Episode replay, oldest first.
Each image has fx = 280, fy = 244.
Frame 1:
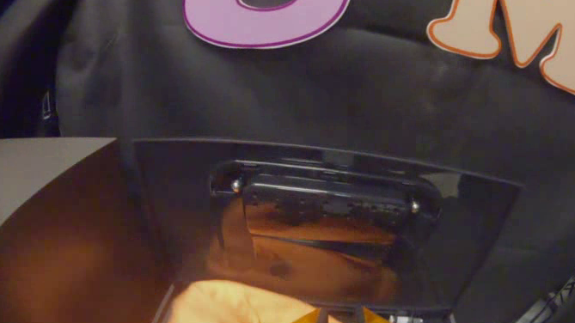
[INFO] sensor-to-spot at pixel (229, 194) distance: 0.253 m
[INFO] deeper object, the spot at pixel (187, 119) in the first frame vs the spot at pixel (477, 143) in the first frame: the spot at pixel (187, 119) in the first frame
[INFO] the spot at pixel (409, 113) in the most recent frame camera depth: 0.366 m
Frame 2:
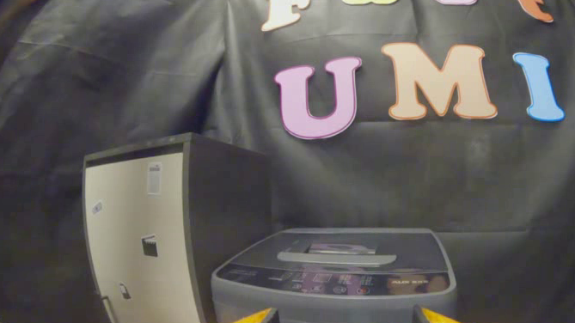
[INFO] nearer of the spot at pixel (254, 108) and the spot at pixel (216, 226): the spot at pixel (216, 226)
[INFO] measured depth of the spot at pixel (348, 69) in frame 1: 0.358 m
